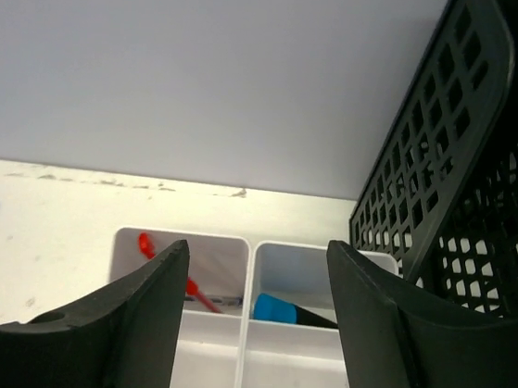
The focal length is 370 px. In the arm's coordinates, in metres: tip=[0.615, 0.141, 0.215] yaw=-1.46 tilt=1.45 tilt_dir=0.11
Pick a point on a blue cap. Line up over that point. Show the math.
Blue cap: pixel (269, 309)
Spot straight below the gripper: (258, 327)
Gap right in the picture ≈ 0.009 m
Gap up in the picture ≈ 0.018 m
Picture right, in the arm's axes = (cos(yaw), sin(yaw)) = (cos(-1.46), sin(-1.46)) = (0.111, -0.994)
Picture up, in the arm's axes = (-sin(yaw), cos(yaw)) = (0.994, 0.111)
Move = gap right · picture right + gap up · picture up = 0.009 · (0.111, -0.994) + 0.018 · (0.994, 0.111) = (0.019, -0.007) m
New position = tip + move = (0.615, 0.141) + (0.019, -0.007) = (0.634, 0.134) m
Length of the move = √(0.019² + (-0.007)²) = 0.02025 m
Lined up before moving (within 0.02 m)? 0.02025 ≥ 0.02, so no
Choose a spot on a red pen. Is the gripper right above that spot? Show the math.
Red pen: pixel (145, 243)
Spot straight below the gripper: (258, 327)
Gap right in the picture ≈ -0.076 m
Gap up in the picture ≈ 0.048 m
Picture right, in the arm's axes = (cos(yaw), sin(yaw)) = (cos(-1.46), sin(-1.46)) = (0.111, -0.994)
Picture up, in the arm's axes = (-sin(yaw), cos(yaw)) = (0.994, 0.111)
Move = gap right · picture right + gap up · picture up = -0.076 · (0.111, -0.994) + 0.048 · (0.994, 0.111) = (0.039, 0.081) m
New position = tip + move = (0.615, 0.141) + (0.039, 0.081) = (0.654, 0.222) m
Length of the move = √(0.039² + 0.081²) = 0.090 m
Lined up (within 0.02 m)? 0.090 ≥ 0.02, so no
